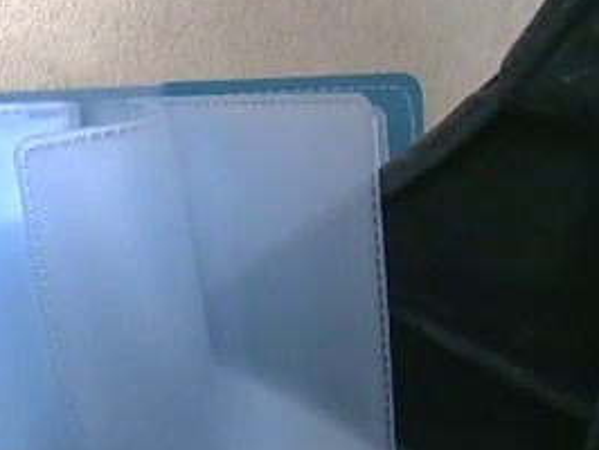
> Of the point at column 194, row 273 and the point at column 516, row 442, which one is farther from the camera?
The point at column 194, row 273
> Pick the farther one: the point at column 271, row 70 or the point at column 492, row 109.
The point at column 271, row 70
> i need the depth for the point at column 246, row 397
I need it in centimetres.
15.1 centimetres
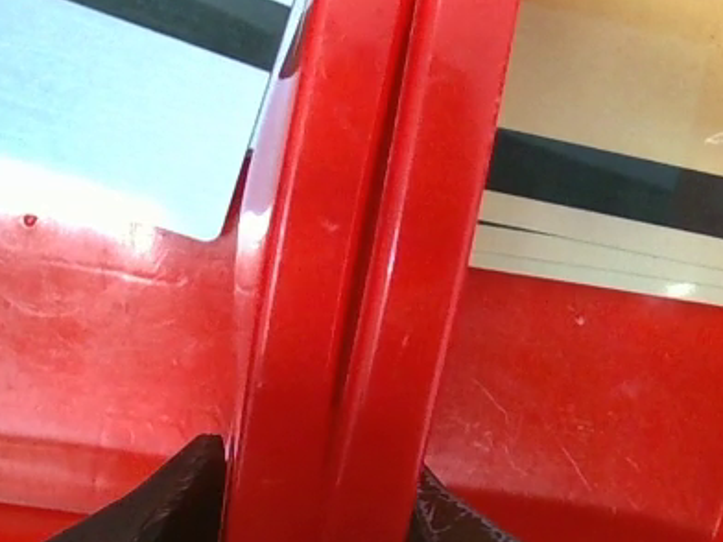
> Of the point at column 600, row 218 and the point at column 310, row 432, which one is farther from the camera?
The point at column 600, row 218
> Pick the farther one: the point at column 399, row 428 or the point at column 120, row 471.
The point at column 120, row 471
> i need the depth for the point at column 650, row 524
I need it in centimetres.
18.3 centimetres
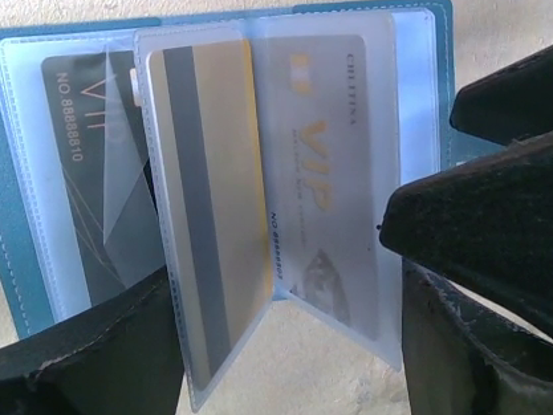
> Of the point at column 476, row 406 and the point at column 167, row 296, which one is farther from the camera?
The point at column 167, row 296
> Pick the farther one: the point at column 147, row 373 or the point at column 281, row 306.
The point at column 281, row 306
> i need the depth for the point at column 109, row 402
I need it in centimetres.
8.8 centimetres
